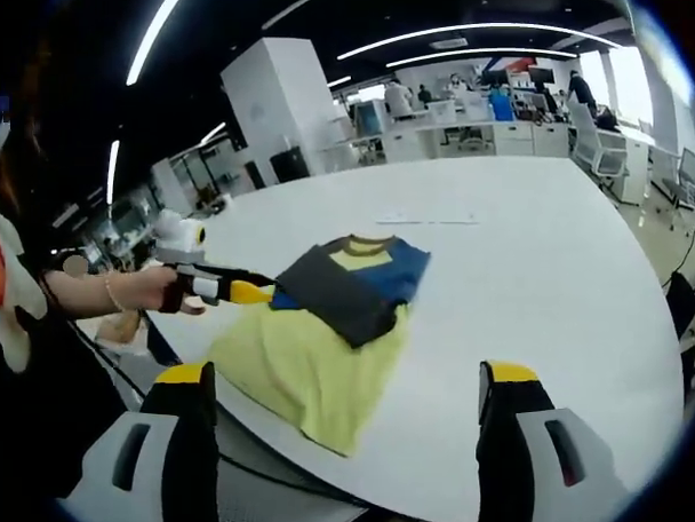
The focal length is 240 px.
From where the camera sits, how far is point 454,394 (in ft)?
0.800

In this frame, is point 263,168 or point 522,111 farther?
point 263,168

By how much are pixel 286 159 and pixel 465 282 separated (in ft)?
9.229

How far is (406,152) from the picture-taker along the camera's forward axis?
227.8 centimetres

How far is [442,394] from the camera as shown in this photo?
0.250m

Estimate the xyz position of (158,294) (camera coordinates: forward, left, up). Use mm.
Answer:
(266, 269, -49)

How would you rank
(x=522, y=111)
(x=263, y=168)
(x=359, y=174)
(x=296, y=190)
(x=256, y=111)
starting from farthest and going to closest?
(x=263, y=168) > (x=256, y=111) > (x=522, y=111) > (x=296, y=190) > (x=359, y=174)

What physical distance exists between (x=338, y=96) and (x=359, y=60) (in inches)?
47.44

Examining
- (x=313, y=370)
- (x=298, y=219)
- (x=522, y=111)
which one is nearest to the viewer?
(x=313, y=370)

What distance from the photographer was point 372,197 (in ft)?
2.764

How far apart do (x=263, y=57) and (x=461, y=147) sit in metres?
3.587

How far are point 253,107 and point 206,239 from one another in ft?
8.396

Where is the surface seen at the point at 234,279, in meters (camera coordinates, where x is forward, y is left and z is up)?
(0.336, 0.169, -0.029)

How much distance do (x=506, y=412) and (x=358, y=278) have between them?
430 millimetres

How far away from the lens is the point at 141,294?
24.9 centimetres

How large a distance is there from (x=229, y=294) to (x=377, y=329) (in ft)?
0.729

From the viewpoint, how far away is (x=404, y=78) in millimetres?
4899

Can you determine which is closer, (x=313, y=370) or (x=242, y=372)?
(x=313, y=370)

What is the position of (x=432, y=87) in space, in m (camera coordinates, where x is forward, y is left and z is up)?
(4.759, -2.186, 4.423)

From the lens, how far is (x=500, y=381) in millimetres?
76

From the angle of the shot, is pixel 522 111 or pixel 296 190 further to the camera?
pixel 522 111

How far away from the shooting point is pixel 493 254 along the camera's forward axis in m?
0.415

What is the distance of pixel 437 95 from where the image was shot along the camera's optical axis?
4.811 m
